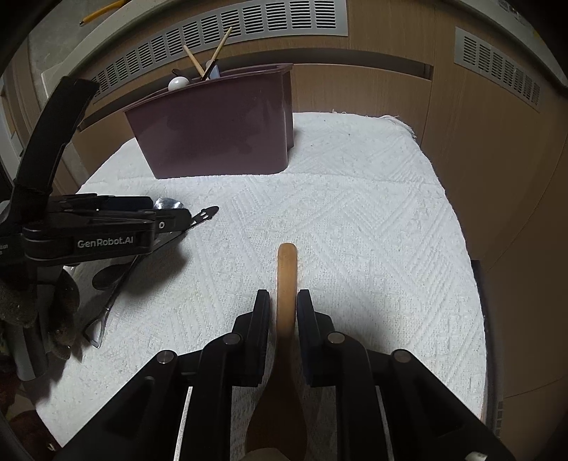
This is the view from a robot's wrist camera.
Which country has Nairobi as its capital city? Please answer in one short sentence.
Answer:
Nairobi is the capital city of Kenya.
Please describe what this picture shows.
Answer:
A black gripper holds a wooden utensil over a table with a white textured covering, while another gripper is at the left near other utensils and a container stands at the back.
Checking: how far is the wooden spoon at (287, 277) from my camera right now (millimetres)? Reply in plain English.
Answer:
Its depth is about 137 millimetres.
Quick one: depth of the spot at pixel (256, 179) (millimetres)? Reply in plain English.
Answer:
Roughly 214 millimetres from the viewpoint.
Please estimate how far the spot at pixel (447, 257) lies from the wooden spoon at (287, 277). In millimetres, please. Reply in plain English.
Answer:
Somewhere around 122 millimetres.
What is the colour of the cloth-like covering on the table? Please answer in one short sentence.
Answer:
The covering is white.
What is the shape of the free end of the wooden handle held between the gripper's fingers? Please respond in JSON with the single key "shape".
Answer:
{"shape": "rounded"}
